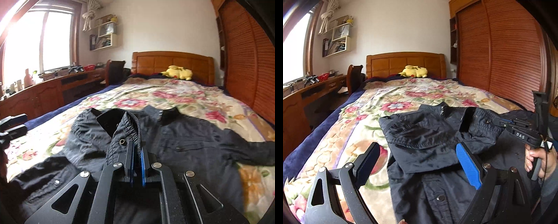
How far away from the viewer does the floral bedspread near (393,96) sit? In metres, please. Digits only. 0.852
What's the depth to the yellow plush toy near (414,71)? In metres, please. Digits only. 1.504
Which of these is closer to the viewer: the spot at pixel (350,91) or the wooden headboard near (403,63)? spot at pixel (350,91)
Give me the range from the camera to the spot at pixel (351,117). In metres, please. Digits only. 0.515
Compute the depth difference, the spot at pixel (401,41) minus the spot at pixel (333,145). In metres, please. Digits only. 1.129
